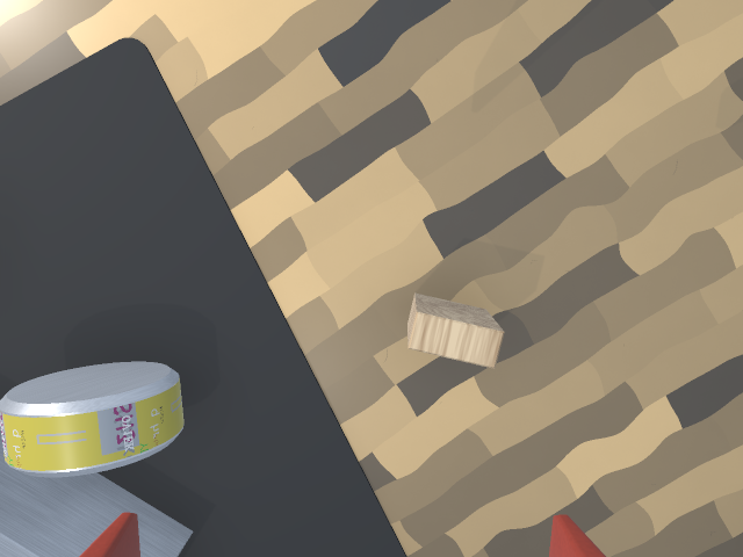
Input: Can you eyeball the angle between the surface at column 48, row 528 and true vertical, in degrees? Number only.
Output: 0
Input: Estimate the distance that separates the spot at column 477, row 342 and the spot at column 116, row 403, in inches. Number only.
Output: 6.7
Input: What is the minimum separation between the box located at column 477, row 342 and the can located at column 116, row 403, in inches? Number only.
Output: 4.8
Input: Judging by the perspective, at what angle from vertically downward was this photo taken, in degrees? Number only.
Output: 7
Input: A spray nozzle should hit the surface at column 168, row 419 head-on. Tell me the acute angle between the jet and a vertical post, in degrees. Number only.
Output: 80
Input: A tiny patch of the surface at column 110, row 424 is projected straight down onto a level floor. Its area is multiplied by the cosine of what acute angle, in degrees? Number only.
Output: 38
